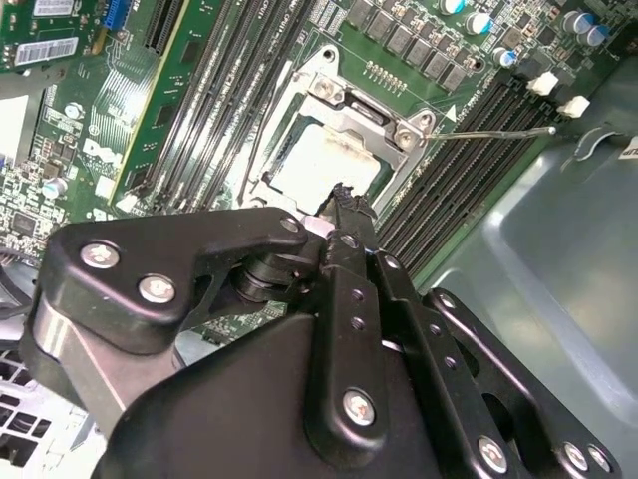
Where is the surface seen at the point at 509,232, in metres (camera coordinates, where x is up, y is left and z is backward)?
(0.003, -0.101, -0.206)

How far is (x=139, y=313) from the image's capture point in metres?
0.06

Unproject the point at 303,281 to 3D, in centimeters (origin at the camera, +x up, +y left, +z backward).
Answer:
(-1.3, 0.4, -11.5)

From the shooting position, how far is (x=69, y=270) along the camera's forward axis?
0.06 meters

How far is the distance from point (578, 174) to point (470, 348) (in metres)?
0.12

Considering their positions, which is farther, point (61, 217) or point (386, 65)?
point (61, 217)

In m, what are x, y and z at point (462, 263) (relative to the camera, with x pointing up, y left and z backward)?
(-0.015, -0.082, -0.224)

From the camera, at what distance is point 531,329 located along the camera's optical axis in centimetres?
16.5

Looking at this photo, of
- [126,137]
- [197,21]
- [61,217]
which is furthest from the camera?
[61,217]

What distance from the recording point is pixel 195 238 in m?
0.09

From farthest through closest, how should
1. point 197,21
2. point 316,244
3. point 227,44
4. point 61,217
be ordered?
point 61,217
point 227,44
point 197,21
point 316,244

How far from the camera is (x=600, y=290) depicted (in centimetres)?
14.8

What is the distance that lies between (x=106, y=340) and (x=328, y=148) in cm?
14.6

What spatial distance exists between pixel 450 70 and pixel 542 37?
0.140ft

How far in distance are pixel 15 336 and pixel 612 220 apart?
340mm

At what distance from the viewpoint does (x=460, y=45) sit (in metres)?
0.18

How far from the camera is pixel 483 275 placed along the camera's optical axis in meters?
0.20

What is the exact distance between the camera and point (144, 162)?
0.18 metres

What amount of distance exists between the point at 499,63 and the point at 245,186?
0.13 metres

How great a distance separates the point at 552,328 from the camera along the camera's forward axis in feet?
0.52

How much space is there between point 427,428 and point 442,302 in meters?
0.05

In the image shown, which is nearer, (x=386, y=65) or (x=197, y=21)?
(x=197, y=21)

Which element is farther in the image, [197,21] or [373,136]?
[373,136]
